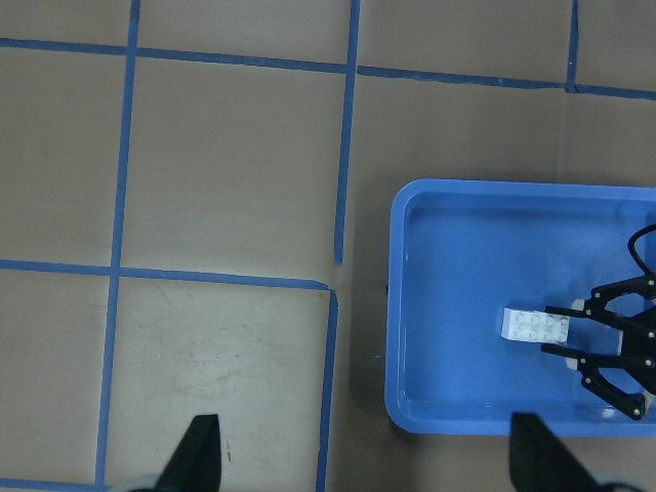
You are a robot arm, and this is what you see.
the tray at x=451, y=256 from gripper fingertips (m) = 0.39
